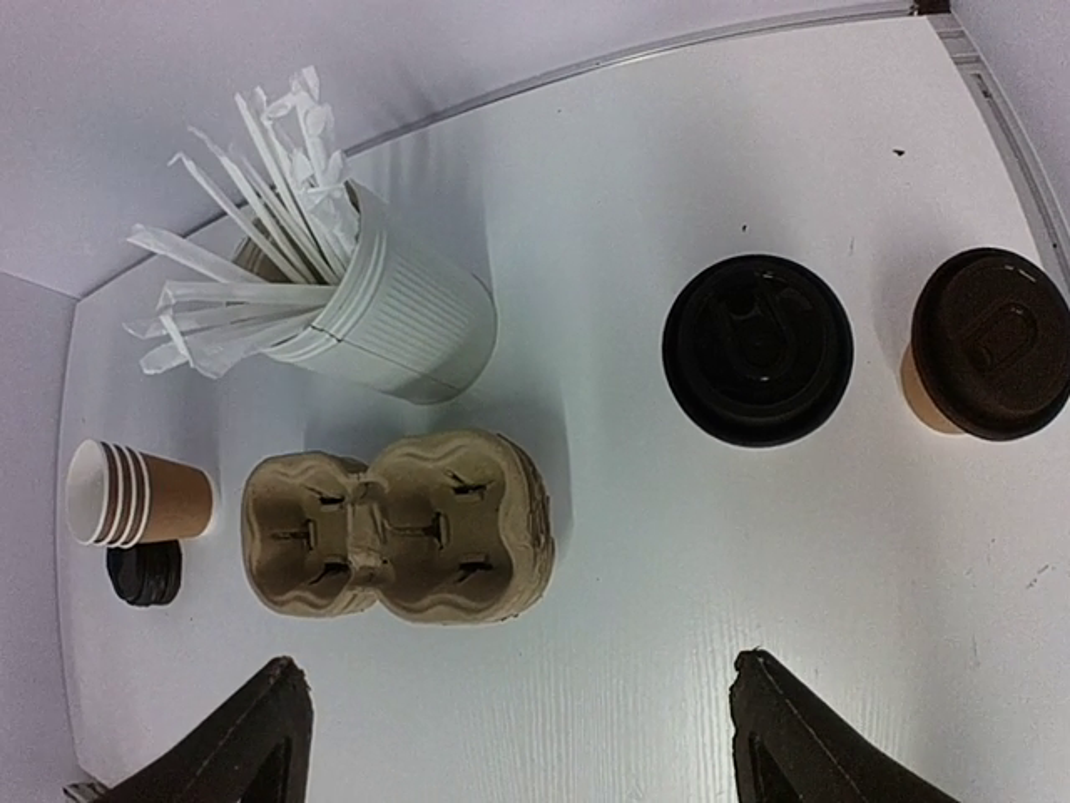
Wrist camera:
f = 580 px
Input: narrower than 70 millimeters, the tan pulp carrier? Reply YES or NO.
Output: NO
